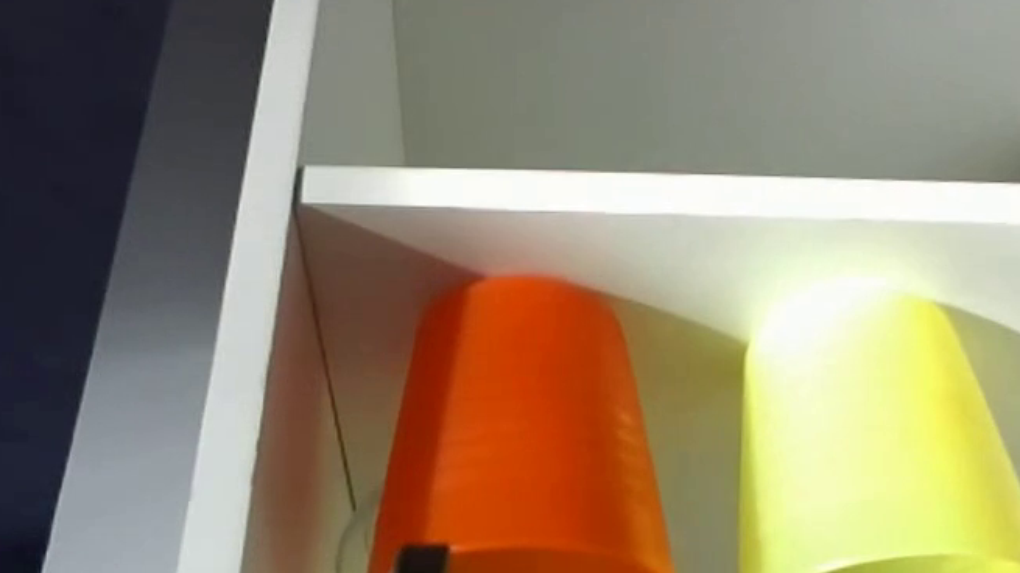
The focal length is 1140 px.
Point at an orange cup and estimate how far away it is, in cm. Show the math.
Position in the image: (528, 455)
Opposite edges: (386, 472), (653, 472)
Apparent span = 653 - 386 = 267 px
True span ≈ 6.3 cm
Depth = focal length · true span / apparent span = 1140 · 6.3 / 267 = 26.9 cm
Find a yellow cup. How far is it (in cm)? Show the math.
Position in the image: (872, 461)
Opposite edges: (740, 476), (1019, 480)
Apparent span = √((1019 - 740)² + (480 - 476)²) = 279 px
True span ≈ 6.7 cm
Depth = focal length · true span / apparent span = 1140 · 6.7 / 279 = 27.4 cm
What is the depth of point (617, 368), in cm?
29.2
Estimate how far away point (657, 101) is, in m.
0.565
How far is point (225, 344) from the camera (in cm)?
24.7
